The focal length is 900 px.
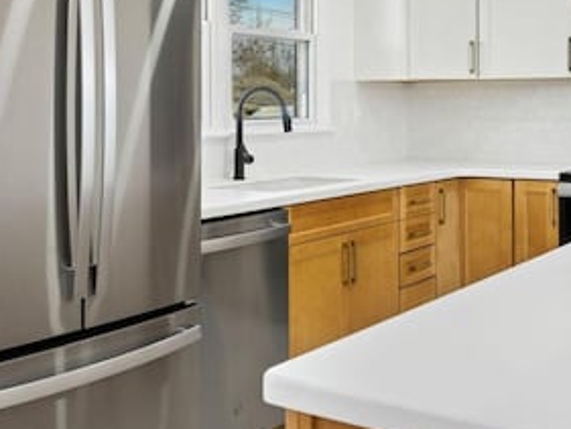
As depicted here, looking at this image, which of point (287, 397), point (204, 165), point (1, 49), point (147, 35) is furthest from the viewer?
point (204, 165)

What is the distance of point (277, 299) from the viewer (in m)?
3.16

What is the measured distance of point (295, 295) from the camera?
3339mm

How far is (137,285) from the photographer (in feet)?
7.50

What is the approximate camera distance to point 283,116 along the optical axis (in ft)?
13.1

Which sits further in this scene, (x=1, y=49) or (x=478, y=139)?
(x=478, y=139)

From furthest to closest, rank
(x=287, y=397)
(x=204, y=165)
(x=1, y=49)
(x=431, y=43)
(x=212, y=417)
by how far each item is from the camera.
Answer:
(x=431, y=43), (x=204, y=165), (x=212, y=417), (x=1, y=49), (x=287, y=397)

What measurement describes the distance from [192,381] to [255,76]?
77.4 inches

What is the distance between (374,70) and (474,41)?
0.54 metres

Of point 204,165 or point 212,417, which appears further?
point 204,165

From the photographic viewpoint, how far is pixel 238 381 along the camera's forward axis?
119 inches

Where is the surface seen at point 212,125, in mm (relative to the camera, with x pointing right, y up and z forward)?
(-309, 381, 3786)

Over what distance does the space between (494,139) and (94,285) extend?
3350mm

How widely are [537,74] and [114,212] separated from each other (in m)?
2.95

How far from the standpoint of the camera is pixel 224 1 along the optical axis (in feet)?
12.4

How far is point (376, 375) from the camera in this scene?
35.2 inches

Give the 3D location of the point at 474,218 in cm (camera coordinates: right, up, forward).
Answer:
(94, -2, 445)

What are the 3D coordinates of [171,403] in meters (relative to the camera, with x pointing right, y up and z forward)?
(-0.30, -0.50, 2.45)

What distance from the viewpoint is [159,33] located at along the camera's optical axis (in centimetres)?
229

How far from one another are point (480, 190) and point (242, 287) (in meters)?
1.85

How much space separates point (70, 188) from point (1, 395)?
47 centimetres

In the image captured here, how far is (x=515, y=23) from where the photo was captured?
4526 millimetres

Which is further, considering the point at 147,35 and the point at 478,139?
the point at 478,139
